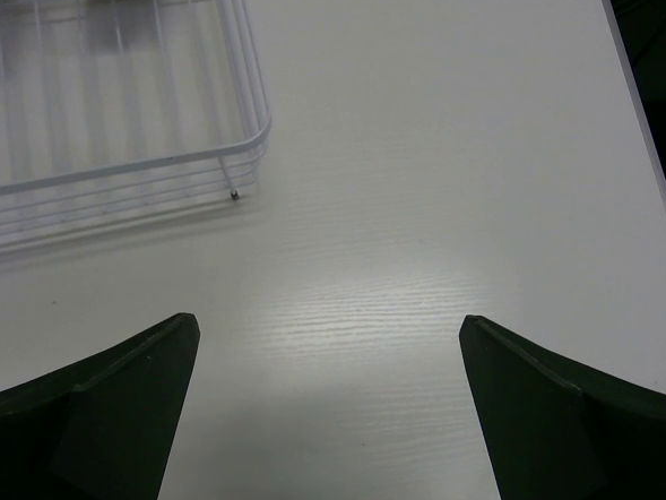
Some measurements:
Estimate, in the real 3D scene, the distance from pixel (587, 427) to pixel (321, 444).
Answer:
Looks like 26.4 cm.
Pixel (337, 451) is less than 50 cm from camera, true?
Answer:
Yes.
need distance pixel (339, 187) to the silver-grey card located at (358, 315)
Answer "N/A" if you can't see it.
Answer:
N/A
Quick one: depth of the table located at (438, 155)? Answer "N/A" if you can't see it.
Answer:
Depth: 37.8 cm.
